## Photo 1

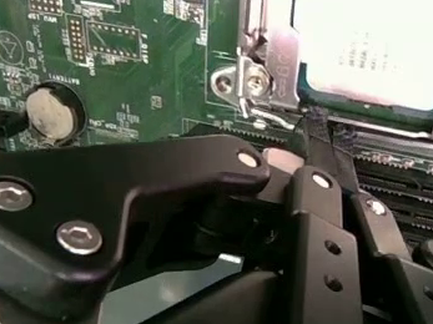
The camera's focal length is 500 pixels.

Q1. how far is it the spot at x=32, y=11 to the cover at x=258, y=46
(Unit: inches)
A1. 3

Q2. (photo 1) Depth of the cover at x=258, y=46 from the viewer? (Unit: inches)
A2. 6

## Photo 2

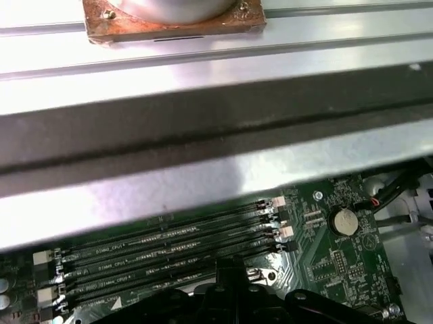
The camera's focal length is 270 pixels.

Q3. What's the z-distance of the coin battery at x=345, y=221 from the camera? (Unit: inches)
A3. 8

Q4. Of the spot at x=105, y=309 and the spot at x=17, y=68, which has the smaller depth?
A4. spot at x=105, y=309

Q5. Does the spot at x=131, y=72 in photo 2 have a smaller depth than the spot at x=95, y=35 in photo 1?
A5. no

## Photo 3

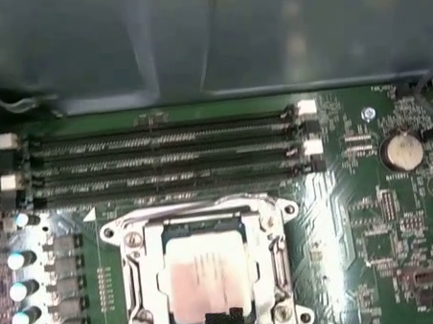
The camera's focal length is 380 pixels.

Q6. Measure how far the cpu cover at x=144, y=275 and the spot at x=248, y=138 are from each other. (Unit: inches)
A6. 3

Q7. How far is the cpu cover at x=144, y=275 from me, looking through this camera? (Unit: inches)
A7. 7

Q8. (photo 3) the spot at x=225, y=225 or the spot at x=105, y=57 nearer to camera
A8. spot at x=105, y=57

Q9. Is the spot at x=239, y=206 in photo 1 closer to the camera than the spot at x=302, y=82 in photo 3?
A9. yes

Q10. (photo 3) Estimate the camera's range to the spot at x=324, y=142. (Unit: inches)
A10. 8

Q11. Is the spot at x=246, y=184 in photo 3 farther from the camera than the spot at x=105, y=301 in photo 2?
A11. yes

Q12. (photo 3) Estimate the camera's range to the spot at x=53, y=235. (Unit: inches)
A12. 7

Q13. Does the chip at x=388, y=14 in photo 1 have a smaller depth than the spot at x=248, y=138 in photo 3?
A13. yes

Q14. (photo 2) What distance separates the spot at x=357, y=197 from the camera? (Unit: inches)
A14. 8

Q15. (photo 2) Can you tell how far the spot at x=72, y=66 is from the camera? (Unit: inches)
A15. 8

